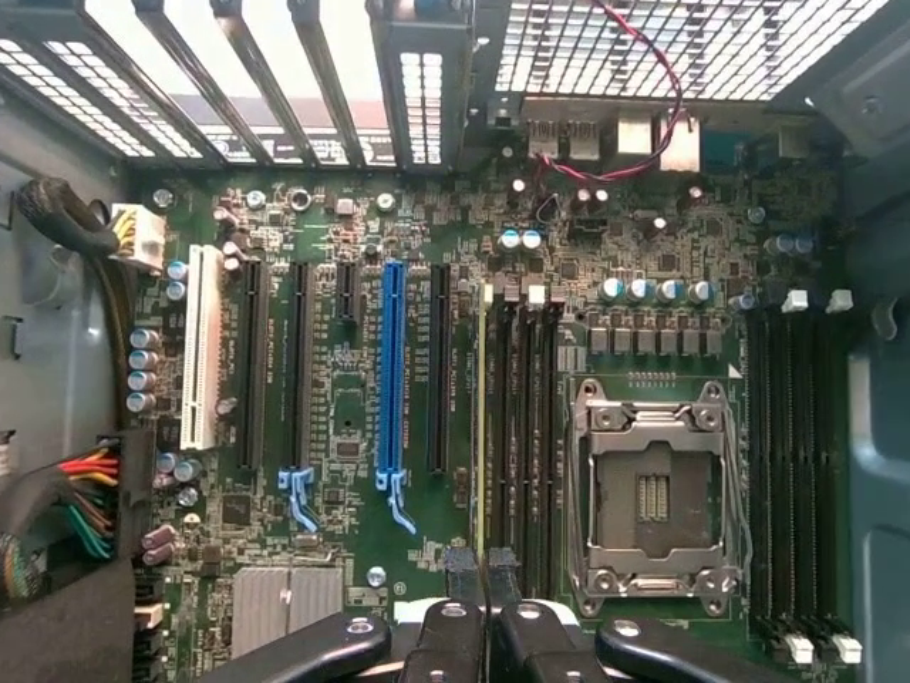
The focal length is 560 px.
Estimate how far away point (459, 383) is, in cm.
25.0
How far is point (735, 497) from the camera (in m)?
0.245
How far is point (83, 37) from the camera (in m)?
0.156
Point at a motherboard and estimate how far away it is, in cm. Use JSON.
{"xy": [403, 373], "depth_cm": 24.7}
